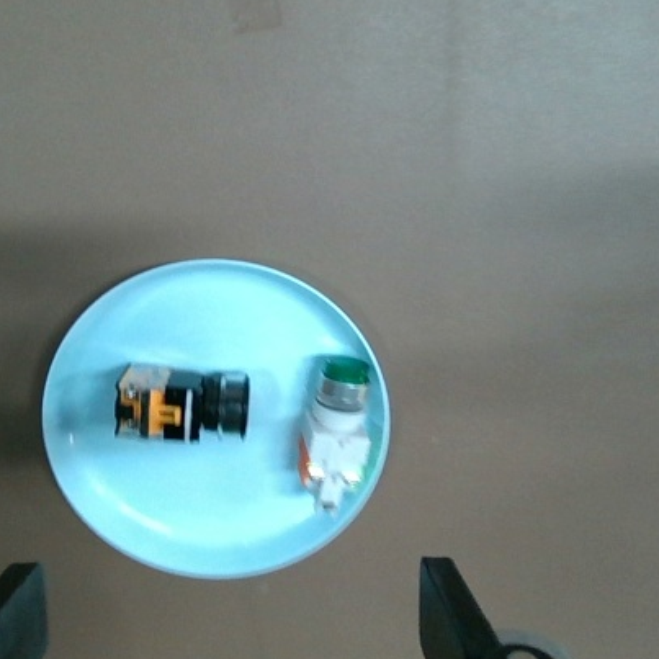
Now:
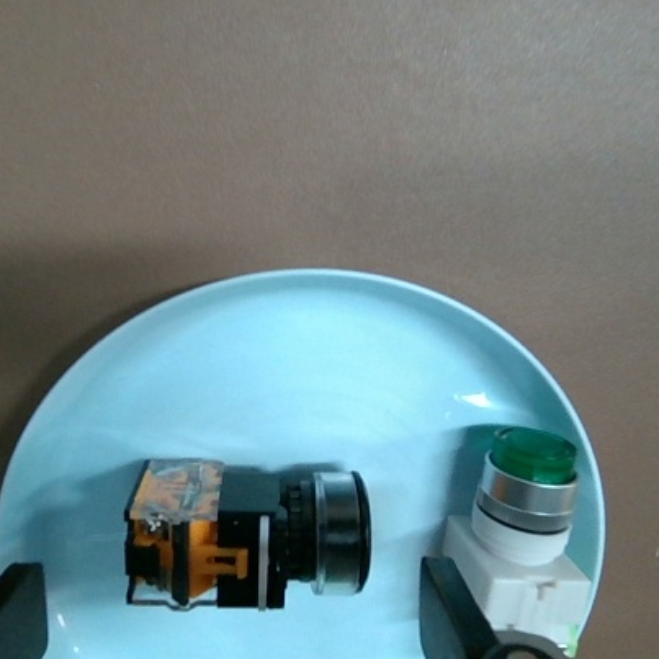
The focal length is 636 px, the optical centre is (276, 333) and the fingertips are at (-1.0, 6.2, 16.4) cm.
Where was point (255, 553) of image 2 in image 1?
[184, 409]
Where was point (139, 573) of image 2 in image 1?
[122, 416]
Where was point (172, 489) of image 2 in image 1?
[142, 376]
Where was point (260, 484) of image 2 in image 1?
[192, 377]
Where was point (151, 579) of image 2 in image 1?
[128, 420]
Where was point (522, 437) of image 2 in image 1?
[340, 361]
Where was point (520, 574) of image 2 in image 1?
[332, 434]
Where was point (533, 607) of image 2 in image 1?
[337, 451]
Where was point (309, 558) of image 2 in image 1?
[214, 416]
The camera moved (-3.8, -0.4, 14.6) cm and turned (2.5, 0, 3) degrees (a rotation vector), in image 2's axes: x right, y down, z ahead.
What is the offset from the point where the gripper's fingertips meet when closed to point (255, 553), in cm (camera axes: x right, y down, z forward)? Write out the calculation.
Match in image 1: (184, 409)
Lens distortion: small
Without the rotation = (184, 409) rotated by (-2.5, 0, -3) degrees = (188, 442)
Disparity in y = 442 − 553 = -111 px
Pixels from centre = 442 − 333 = 109 px
Depth = (focal length × move down − pixels from centre × move ahead) ÷ disparity = (636 × (-0.4) − 109 × 14.6) ÷ (-111) = (-254.4 − 1591.4) ÷ (-111) = -1845.8 ÷ (-111) = 16.6 cm
Right of the camera = (x − centre x) × depth ÷ focal length = (255 − 276) × 16.6 ÷ 636 = -0.5 cm
Down from the camera = (y − centre y) × depth ÷ focal length = (553 − 333) × 16.6 ÷ 636 = 5.7 cm
From the fingertips = (right, down, depth) − fingertips = (-0.5, 5.7, 16.6) − (-1.0, 6.2, 16.4) = (0.5, -0.5, 0.2) cm
Would the fingertips close on that exact spot? yes
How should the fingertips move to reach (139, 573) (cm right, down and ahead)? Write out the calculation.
Match in image 1: (122, 416)
Lens distortion: small
Without the rotation = (122, 416) rotated by (-2.5, 0, -3) degrees = (126, 452)
Disparity in y = 452 − 573 = -121 px
Pixels from centre = 452 − 333 = 119 px
Depth = (focal length × move down − pixels from centre × move ahead) ÷ disparity = (636 × (-0.4) − 119 × 14.6) ÷ (-121) = (-254.4 − 1737.4) ÷ (-121) = -1991.8 ÷ (-121) = 16.5 cm
Right of the camera = (x − centre x) × depth ÷ focal length = (139 − 276) × 16.5 ÷ 636 = -3.6 cm
Down from the camera = (y − centre y) × depth ÷ focal length = (573 − 333) × 16.5 ÷ 636 = 6.2 cm
From the fingertips = (right, down, depth) − fingertips = (-3.6, 6.2, 16.5) − (-1.0, 6.2, 16.4) = (-2.6, 0.0, 0.1) cm
Would the fingertips close on that exact spot? maybe
